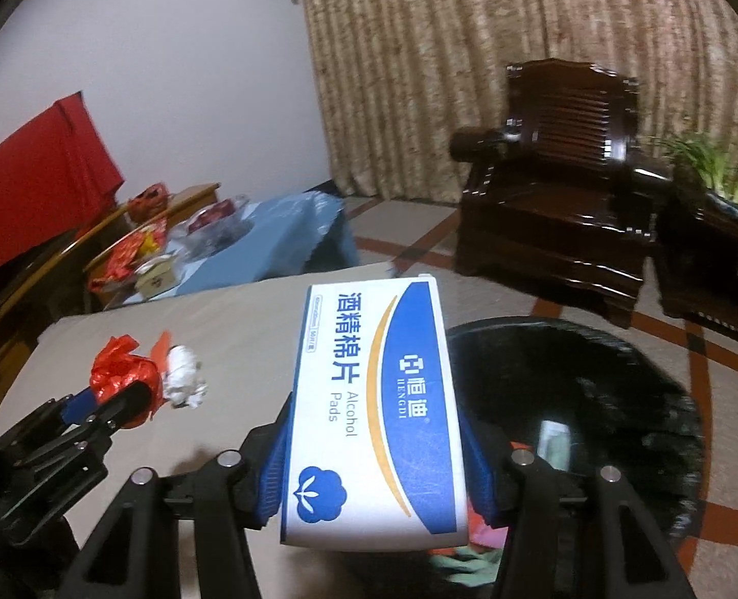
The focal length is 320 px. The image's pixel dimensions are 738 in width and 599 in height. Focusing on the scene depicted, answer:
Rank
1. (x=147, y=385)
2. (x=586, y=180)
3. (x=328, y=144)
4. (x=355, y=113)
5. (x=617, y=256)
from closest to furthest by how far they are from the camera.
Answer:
(x=147, y=385), (x=617, y=256), (x=586, y=180), (x=355, y=113), (x=328, y=144)

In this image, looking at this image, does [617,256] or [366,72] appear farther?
[366,72]

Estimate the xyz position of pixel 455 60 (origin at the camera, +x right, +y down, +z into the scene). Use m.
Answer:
(0.516, -1.492, 1.468)

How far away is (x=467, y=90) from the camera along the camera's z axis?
1.559 meters

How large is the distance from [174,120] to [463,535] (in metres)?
2.164

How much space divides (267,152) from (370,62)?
99.9 centimetres

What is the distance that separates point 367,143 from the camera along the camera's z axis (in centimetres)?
219.6

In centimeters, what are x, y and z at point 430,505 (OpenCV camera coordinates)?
(1.7, 5.7, 7.2)

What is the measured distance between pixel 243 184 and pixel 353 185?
0.933 metres

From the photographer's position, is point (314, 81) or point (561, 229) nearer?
point (561, 229)

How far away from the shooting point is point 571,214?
92.0 centimetres

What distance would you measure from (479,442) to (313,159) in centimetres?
264.5

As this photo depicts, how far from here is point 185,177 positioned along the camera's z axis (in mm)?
1622

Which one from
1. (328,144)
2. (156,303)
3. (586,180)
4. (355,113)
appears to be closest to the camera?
(156,303)

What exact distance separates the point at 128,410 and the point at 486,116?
2.062 metres

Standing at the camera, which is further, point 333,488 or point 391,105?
point 391,105

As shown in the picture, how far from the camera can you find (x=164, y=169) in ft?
4.877

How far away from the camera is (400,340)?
0.358 feet

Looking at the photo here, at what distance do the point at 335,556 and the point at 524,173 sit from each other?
1.685m

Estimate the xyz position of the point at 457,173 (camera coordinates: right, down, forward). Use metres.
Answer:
(0.588, -0.857, 1.942)

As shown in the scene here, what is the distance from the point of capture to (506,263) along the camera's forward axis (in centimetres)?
115.4

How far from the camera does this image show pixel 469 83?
152.3 centimetres

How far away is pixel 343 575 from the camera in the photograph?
0.581 feet
